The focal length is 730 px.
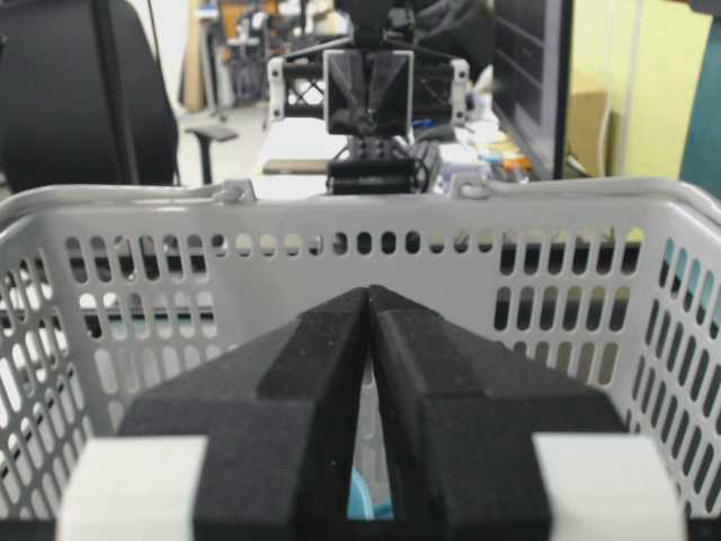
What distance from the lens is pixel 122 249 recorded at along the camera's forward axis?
0.371 metres

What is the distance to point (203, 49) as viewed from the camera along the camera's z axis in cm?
406.7

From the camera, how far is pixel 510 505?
77 millimetres

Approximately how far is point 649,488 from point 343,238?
0.296 metres

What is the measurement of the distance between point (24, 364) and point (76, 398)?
2.05 inches

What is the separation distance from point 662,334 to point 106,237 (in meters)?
0.282

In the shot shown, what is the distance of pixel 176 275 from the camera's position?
37.9 centimetres

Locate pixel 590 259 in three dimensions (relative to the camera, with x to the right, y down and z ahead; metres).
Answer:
(0.121, -0.011, 0.376)

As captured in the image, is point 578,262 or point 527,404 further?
point 578,262

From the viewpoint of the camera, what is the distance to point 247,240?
0.375 meters

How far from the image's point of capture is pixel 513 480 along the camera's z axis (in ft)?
0.260

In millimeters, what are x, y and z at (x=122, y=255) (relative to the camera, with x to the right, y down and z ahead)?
(-119, -13, 373)

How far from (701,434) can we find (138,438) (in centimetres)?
29.1

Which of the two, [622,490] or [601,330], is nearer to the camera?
[622,490]

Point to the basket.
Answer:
[283,214]

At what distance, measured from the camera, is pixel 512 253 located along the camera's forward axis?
14.80 inches

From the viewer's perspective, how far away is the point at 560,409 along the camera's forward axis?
0.094 metres
